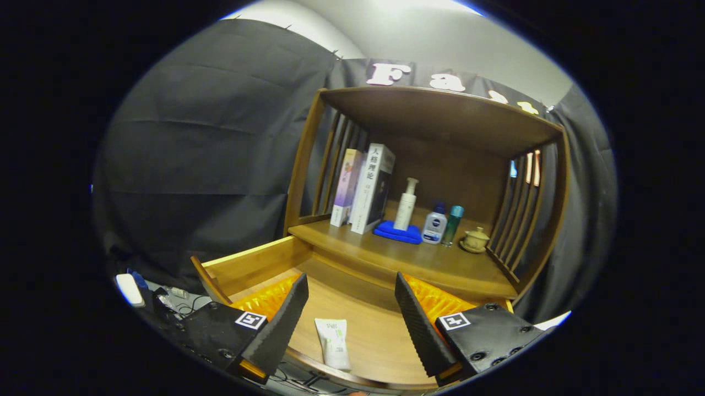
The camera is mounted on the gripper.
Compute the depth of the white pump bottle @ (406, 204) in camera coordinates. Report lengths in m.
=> 0.518 m
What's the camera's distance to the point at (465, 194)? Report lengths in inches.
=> 21.1 in
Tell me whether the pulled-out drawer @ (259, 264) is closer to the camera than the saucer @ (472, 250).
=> yes
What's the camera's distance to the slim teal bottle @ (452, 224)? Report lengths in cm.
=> 46.9 cm
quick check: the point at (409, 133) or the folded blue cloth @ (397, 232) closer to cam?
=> the folded blue cloth @ (397, 232)
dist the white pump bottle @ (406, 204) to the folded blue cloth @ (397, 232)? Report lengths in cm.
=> 10.5 cm
